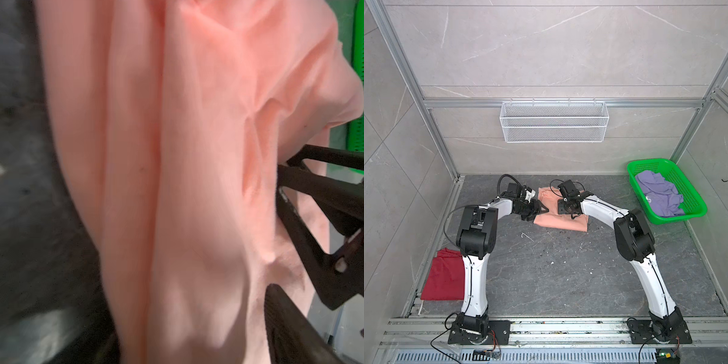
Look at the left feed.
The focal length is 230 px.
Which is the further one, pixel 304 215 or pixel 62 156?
pixel 304 215

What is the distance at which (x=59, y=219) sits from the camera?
0.251ft

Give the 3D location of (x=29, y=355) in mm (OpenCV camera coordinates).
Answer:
(-46, 50, 77)

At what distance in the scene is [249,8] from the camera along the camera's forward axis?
0.072 m

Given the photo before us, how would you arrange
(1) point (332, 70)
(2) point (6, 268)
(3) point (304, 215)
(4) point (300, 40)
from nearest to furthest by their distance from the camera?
(2) point (6, 268) < (4) point (300, 40) < (1) point (332, 70) < (3) point (304, 215)

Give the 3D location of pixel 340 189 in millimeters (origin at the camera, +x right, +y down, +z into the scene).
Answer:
(79, 3, 106)

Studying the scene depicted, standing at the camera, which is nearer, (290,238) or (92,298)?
(92,298)

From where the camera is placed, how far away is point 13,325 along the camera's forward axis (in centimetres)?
7.3

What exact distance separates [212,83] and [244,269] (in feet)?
0.213

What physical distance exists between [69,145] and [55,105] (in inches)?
0.44

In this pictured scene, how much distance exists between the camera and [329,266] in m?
0.119

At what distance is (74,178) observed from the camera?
0.075 m

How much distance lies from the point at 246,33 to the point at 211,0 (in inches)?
0.78

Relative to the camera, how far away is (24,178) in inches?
2.69

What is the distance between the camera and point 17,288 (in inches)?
2.82

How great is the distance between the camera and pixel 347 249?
0.114 meters

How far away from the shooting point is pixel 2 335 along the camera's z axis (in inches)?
2.80

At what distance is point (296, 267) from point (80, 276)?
129 millimetres

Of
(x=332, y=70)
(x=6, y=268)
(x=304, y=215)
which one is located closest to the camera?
(x=6, y=268)

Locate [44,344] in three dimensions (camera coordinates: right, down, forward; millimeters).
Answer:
(-44, 49, 80)

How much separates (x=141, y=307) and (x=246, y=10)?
0.099 metres

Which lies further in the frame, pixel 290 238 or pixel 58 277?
pixel 290 238

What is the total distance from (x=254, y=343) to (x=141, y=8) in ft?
0.396
